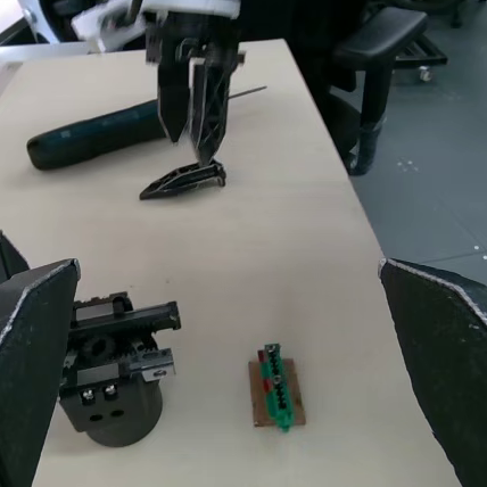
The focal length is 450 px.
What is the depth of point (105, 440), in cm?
23.0
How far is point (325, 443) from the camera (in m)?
0.233
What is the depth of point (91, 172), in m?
0.433
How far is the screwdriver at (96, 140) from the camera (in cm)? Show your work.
True span ≈ 3.3 cm
Opposite edges: (90, 120), (100, 154)
Apparent span = √((100 - 90)² + (154 - 120)²) = 35 px
Depth = focal length × true span / apparent span = 450 × 3.3 / 35 = 42.4 cm
